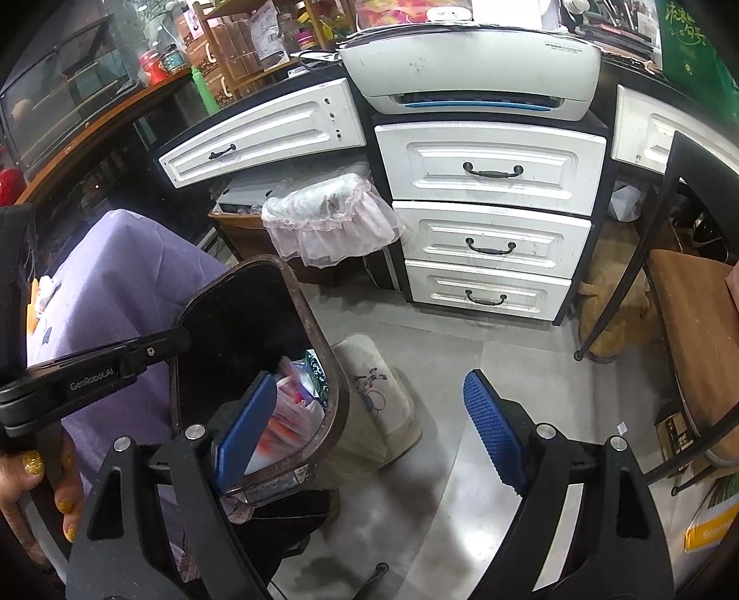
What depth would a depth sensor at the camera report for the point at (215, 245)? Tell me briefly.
Roughly 146.2cm from the viewpoint.
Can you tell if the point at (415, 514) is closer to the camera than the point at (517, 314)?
Yes
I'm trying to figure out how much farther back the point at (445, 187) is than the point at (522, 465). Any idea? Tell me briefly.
44.8cm more distance.
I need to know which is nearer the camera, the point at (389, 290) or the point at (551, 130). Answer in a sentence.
The point at (551, 130) is nearer the lens.
